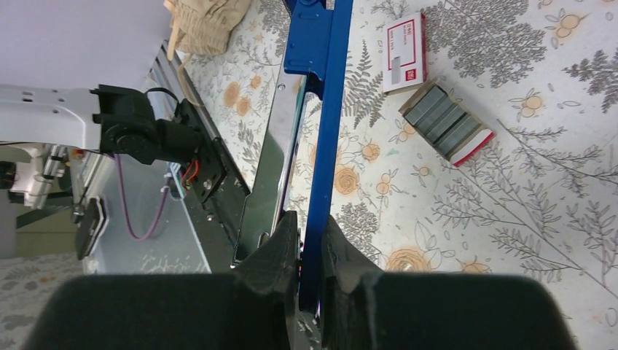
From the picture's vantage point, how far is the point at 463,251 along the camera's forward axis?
24.7cm

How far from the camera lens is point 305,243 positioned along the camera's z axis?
101 millimetres

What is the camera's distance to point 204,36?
49.4 cm

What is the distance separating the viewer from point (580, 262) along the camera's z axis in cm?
20.3

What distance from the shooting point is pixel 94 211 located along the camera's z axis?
752 mm

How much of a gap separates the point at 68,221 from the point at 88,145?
115.79 inches

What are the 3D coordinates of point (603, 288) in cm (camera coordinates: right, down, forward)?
(18.2, 6.8, 19.5)

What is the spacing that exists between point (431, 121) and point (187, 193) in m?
0.40

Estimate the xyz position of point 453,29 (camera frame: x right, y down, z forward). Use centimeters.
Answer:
(12.5, -13.1, 27.5)

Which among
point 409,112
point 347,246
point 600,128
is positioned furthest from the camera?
point 409,112

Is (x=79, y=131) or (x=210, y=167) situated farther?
(x=210, y=167)

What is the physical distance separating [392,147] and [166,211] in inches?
16.98

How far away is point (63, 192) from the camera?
1.35m

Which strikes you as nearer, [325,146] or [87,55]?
[325,146]

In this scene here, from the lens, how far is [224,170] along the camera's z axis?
453 mm

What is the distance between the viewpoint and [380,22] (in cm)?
32.5

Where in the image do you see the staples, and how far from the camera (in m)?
(444, 122), 0.262 m

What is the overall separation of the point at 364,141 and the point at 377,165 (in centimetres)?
3.0
